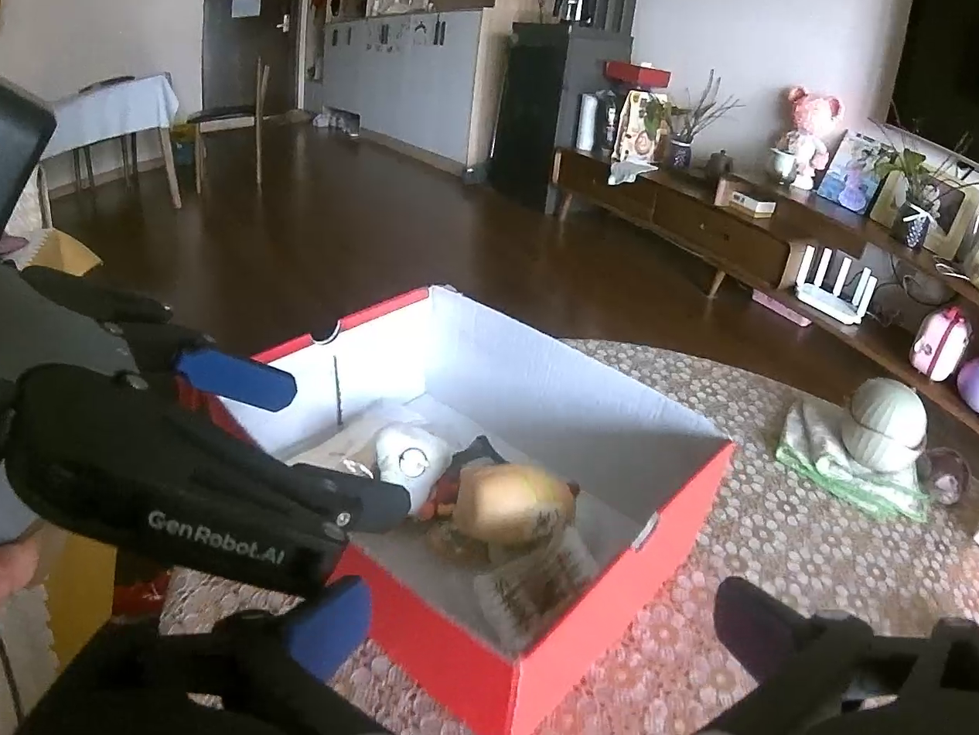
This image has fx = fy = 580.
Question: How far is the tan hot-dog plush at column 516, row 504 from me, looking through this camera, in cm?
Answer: Estimated at 32.9 cm.

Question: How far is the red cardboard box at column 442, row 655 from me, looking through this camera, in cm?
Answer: Estimated at 25.6 cm.

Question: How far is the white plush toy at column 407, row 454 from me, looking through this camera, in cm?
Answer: Estimated at 36.4 cm.

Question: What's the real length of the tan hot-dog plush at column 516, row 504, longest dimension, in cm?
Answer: It's about 7.2 cm long.

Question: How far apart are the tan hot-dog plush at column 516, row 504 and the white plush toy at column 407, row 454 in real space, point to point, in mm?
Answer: ~84 mm

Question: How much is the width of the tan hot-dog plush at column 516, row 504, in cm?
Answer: It measures about 4.9 cm.

